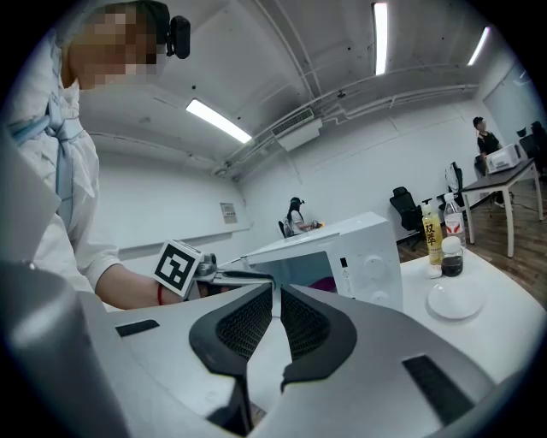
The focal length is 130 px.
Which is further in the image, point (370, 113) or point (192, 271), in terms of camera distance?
point (370, 113)

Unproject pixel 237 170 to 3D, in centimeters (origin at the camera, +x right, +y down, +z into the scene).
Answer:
(-100.7, -128.9, 325.8)

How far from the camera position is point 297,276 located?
615mm

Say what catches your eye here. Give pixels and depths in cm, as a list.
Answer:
- eggplant (323,282): 42.8 cm

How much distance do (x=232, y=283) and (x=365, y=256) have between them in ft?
0.751

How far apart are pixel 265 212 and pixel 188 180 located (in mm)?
1887

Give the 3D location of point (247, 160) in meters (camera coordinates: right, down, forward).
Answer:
(-0.708, -1.508, 3.124)

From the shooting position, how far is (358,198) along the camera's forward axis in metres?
2.321

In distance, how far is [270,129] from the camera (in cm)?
224.0

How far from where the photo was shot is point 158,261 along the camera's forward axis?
0.145m

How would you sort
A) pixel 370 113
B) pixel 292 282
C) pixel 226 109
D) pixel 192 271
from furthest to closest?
1. pixel 370 113
2. pixel 226 109
3. pixel 292 282
4. pixel 192 271

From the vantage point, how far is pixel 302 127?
2.116 m

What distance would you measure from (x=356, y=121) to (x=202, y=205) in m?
3.775

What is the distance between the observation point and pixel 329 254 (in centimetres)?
26.8

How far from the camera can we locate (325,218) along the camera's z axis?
263.5cm

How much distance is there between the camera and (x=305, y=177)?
2782 millimetres

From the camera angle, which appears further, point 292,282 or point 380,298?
point 292,282

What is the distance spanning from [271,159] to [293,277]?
3.081 m
